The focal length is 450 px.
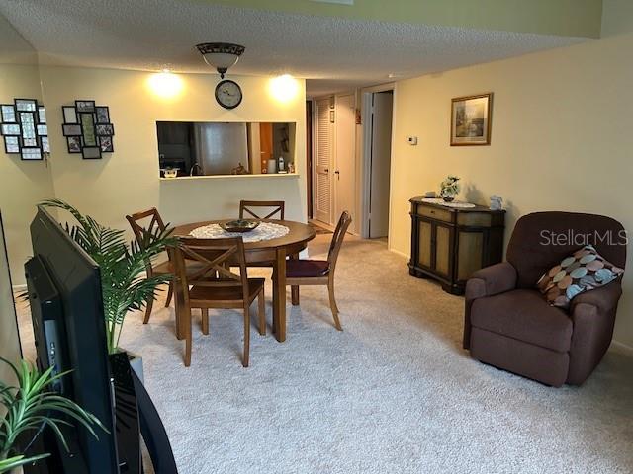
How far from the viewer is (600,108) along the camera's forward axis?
125 inches

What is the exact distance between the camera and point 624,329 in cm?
319

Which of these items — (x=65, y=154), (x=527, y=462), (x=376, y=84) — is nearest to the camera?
(x=527, y=462)

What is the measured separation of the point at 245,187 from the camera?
5.16 metres

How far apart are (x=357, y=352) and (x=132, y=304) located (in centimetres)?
178

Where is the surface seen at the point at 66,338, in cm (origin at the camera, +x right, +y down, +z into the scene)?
(-52, 21, 94)

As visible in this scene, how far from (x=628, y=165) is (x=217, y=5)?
2.79 m

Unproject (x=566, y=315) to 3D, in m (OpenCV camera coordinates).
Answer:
(1.44, 0.45, 2.61)

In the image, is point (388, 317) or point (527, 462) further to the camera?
point (388, 317)

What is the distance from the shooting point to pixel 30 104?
11.8 feet

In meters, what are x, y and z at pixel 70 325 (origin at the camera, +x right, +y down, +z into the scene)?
(-0.49, 0.17, 0.89)

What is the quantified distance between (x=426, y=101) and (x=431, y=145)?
1.63 ft

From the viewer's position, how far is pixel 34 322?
1211mm

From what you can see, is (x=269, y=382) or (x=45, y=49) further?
(x=45, y=49)

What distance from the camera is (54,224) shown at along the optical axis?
1.25 m

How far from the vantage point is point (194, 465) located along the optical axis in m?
2.03

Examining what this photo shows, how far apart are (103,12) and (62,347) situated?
6.82ft

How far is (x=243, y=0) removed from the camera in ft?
7.47

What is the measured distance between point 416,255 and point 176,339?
2621 millimetres

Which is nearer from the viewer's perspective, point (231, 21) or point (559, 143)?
point (231, 21)

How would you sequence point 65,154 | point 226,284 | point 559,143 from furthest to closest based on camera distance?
point 65,154 → point 559,143 → point 226,284

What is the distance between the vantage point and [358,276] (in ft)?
15.9

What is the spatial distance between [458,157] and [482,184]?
420mm
